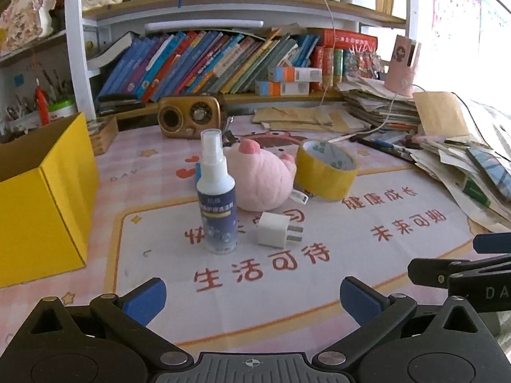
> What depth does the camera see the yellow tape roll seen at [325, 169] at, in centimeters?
approx. 31.1 centimeters
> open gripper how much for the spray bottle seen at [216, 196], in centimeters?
approx. 3.2 centimeters
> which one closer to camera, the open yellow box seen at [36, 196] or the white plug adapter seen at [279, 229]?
the open yellow box
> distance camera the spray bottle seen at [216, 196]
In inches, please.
approx. 8.7 inches
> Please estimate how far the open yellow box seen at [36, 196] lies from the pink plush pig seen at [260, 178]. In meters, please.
approx. 0.214 meters
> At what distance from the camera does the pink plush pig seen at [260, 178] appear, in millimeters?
approx. 267 millimeters
